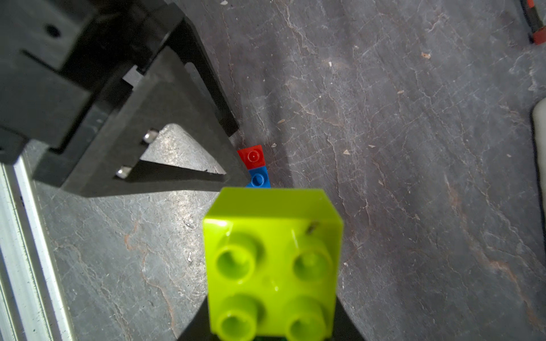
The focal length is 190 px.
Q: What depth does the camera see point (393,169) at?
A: 7.1 inches
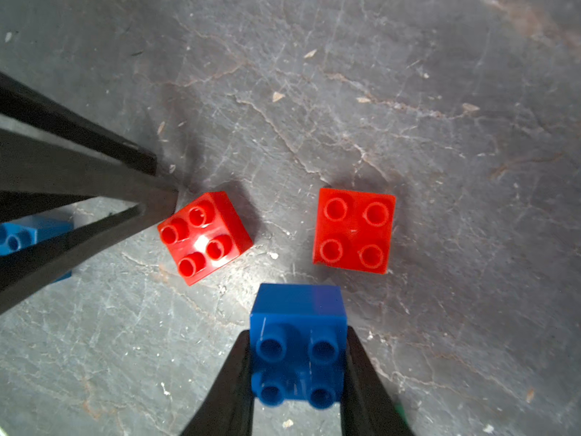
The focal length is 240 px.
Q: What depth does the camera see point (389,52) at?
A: 4.4 inches
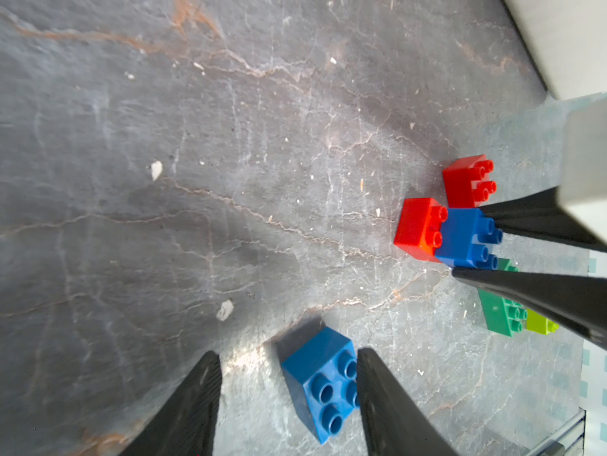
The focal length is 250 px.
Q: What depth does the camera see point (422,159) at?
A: 7.6 inches
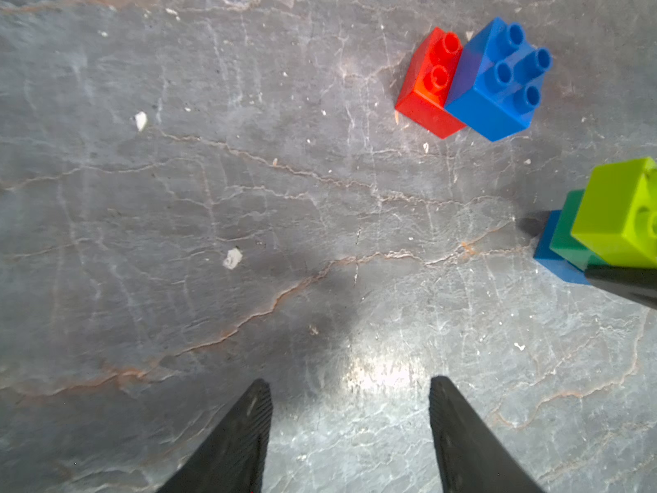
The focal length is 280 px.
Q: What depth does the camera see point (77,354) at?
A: 4.2 inches
